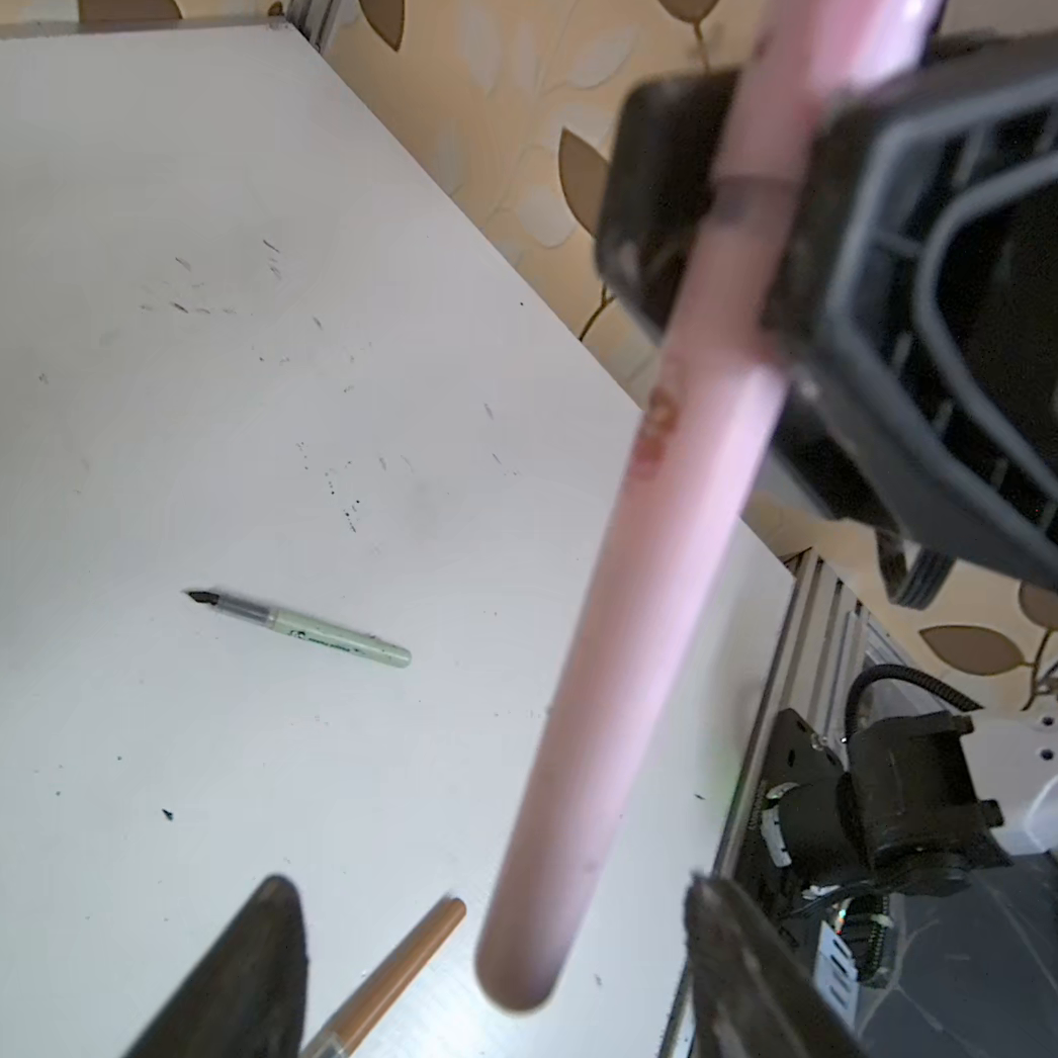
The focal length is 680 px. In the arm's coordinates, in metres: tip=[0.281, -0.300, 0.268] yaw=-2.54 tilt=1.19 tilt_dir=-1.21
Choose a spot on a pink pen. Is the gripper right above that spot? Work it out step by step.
Pink pen: pixel (634, 555)
Going straight down, the gripper lands at: (171, 1034)
Error right in the image ≈ -0.017 m (measured in the arm's xy plane; from this camera angle, the point appears right of the landing spot)
Error up in the image ≈ 0.020 m
Image right, in the arm's axes = (cos(yaw), sin(yaw)) = (cos(-2.54), sin(-2.54)) = (-0.824, -0.566)
Image up, in the arm's axes = (-sin(yaw), cos(yaw)) = (0.566, -0.824)
Move = error right · image right + error up · image up = -0.017 · (-0.824, -0.566) + 0.020 · (0.566, -0.824) = (0.025, -0.007) m
New position = tip + move = (0.281, -0.300) + (0.025, -0.007) = (0.306, -0.307) m
Length of the move = √(0.025² + (-0.007)²) = 0.026 m
Lined up (within 0.02 m)? 0.026 ≥ 0.02, so no
